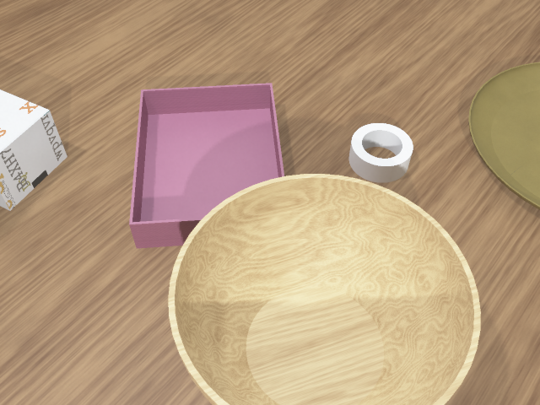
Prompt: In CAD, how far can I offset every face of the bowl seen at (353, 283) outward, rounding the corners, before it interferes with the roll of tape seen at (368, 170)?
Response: 3 inches.

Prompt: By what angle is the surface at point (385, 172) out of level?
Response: 90°.

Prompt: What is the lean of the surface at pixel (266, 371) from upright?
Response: 90°.

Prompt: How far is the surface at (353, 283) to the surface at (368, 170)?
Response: 4 inches.

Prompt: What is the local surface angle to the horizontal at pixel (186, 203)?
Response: 0°.

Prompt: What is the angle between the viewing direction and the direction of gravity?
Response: 40°.

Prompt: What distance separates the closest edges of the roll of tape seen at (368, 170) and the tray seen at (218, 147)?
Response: 2 inches.

